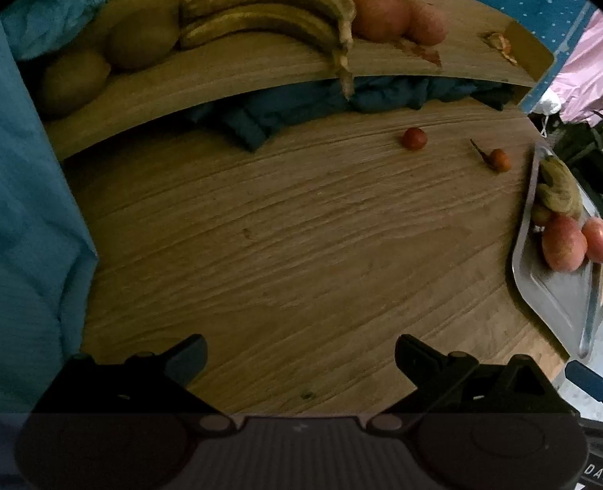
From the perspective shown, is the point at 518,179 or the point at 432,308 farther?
the point at 518,179

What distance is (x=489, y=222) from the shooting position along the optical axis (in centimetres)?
26.7

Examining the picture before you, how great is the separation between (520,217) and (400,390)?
0.25m

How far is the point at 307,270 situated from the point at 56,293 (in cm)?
19.7

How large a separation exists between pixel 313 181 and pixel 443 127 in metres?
0.19

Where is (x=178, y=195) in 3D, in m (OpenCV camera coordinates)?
(-0.101, -0.042, 0.226)

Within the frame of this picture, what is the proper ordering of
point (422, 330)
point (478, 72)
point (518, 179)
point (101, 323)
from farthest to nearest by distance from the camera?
point (518, 179), point (478, 72), point (422, 330), point (101, 323)

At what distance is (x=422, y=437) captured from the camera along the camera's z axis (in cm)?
4.8

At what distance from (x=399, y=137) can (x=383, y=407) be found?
25.8cm

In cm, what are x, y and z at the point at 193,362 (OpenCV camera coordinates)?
(-4.7, 5.0, 11.5)

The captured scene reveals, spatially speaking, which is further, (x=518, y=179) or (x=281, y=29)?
(x=518, y=179)

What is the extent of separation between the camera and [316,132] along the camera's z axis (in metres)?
0.27

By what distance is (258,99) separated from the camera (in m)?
0.21

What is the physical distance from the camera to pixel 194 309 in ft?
0.65

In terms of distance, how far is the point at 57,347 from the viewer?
0.498 ft

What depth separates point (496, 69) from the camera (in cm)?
29.3

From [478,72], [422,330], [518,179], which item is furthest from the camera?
[518,179]

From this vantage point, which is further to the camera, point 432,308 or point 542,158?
point 542,158

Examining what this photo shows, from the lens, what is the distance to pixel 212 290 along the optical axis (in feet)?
0.67

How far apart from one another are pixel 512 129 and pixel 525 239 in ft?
0.71

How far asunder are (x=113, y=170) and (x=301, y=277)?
0.20 m

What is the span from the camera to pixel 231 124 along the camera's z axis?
0.22m

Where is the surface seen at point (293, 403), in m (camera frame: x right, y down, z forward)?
(-0.005, 0.109, 0.183)
